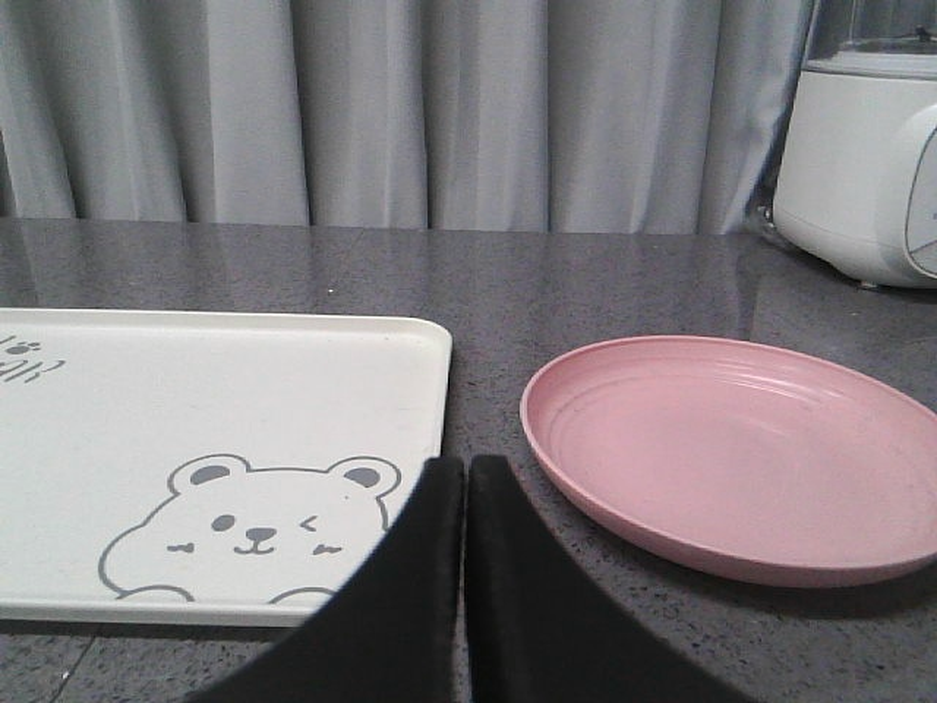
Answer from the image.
**Question:** In this image, is the bear drawing located at (239,533) less than 48 centimetres from the tips of the fingers? (Y/N)
**Answer:** Y

**Question:** What depth would a depth sensor at the camera report for the tray located at (207,467)? A rough figure will do. Reply in plain English.
**Answer:** The tray located at (207,467) is at a depth of 34 centimetres.

**Question:** Advance the TCP 30 centimetres along its approach direction: would it remain short of the pink plate located at (750,462)? (Y/N)
**Answer:** N

**Question:** which way to nudge the arm for the tray located at (207,467), left or right
Reply in plain English.
**Answer:** In the photo, the tray located at (207,467) is found to the left of the gripper.

